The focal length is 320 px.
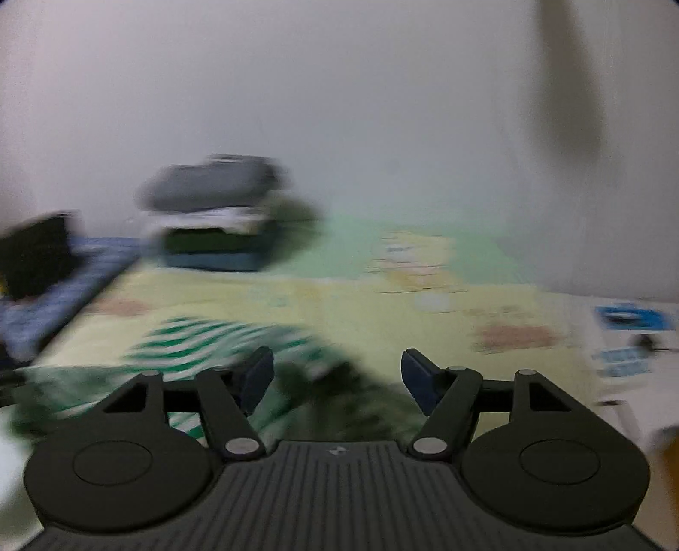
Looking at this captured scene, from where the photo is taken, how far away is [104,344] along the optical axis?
0.38 m

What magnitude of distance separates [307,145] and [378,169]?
0.504ft

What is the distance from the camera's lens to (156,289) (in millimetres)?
501

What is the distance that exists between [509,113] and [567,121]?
0.14m

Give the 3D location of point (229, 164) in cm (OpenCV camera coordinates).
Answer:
(-18.9, -19.1, 50.5)

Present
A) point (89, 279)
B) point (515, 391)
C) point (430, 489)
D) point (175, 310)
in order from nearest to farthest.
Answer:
1. point (430, 489)
2. point (515, 391)
3. point (175, 310)
4. point (89, 279)

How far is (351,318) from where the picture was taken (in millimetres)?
431

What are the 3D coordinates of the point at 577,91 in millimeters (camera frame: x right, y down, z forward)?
(488, -377, 435)

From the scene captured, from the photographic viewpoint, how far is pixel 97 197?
29.32 inches

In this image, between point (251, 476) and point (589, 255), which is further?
point (589, 255)

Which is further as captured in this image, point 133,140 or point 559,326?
point 133,140

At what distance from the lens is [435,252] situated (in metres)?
0.57

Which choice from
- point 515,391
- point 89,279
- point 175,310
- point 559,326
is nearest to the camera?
point 515,391

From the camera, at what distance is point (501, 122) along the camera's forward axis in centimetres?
52.1

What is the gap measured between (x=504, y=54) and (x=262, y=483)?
69.0cm

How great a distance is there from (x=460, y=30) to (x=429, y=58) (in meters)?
0.09

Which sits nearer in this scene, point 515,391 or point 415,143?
point 515,391

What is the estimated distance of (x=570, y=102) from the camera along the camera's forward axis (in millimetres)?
453

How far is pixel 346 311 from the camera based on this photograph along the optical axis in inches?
17.56

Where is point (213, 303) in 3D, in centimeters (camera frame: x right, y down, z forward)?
(-19.2, 4.3, 46.4)

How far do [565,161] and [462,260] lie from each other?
0.34 m

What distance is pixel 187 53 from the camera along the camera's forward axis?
0.52m

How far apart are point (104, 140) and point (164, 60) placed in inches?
11.62
